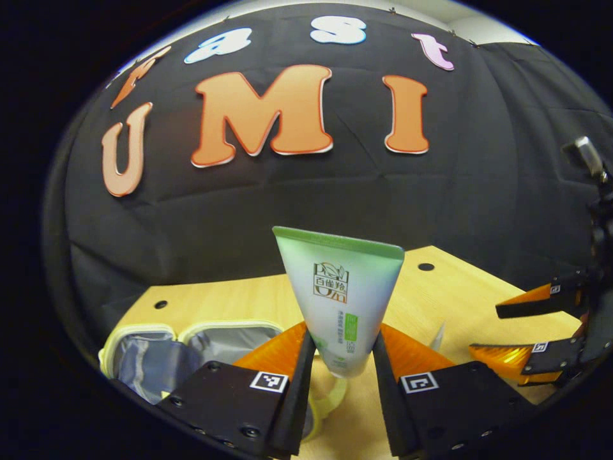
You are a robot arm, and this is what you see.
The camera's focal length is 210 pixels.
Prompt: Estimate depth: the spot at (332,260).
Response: The depth is 7.7 centimeters.

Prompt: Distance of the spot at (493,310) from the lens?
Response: Depth: 27.6 centimeters.

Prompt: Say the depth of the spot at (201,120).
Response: About 42.8 centimeters from the camera.

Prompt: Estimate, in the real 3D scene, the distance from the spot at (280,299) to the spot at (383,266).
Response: Estimated: 49.4 centimeters.

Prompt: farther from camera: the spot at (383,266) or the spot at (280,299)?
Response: It would be the spot at (280,299).

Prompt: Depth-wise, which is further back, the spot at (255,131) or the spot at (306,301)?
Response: The spot at (255,131) sits farther back.

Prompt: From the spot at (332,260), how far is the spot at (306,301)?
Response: Looks like 3.4 centimeters.

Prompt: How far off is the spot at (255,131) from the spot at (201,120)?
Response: Looks like 17.0 centimeters.

